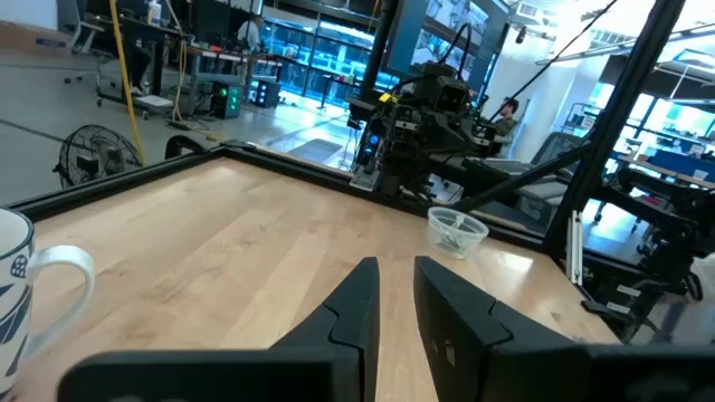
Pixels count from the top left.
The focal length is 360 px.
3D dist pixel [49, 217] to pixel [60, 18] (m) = 5.74
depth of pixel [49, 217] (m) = 0.40
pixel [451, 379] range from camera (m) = 0.08
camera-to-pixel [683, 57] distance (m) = 3.87
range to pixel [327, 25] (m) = 4.51
